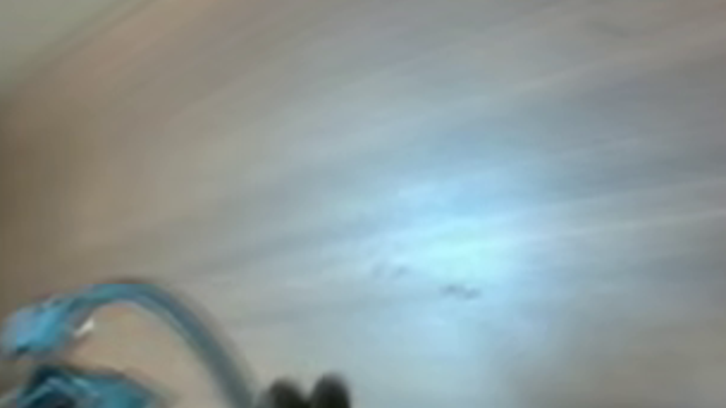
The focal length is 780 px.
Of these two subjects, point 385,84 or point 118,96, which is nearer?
point 385,84

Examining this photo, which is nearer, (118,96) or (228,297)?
(228,297)

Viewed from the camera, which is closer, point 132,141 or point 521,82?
point 521,82

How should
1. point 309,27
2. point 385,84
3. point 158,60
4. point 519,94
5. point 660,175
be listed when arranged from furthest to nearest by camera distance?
1. point 158,60
2. point 309,27
3. point 385,84
4. point 519,94
5. point 660,175

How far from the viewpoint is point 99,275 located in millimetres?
679

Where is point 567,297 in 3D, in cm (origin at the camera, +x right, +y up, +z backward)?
(9.6, -4.4, -37.0)

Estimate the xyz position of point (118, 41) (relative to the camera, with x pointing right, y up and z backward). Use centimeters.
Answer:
(-22.0, 14.5, -69.1)

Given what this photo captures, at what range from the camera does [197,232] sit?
1.909ft

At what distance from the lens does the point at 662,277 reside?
34.0 centimetres

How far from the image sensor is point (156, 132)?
0.632 m

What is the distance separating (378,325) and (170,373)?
0.721 ft

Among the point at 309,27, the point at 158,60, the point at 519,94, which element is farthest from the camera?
the point at 158,60

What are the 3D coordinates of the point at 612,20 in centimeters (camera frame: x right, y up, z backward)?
(11.4, 8.4, -36.9)

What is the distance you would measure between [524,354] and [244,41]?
31.0 cm

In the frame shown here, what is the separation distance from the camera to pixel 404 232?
44.2 centimetres

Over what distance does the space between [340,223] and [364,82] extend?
8.7 cm

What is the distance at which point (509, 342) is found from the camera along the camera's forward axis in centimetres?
38.8

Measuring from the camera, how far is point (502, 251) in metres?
0.397

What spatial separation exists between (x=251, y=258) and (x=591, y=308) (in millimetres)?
250

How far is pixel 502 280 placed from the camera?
395mm

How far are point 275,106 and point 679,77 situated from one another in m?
0.269

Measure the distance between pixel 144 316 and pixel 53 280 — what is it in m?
0.175

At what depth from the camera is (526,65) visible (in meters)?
0.399
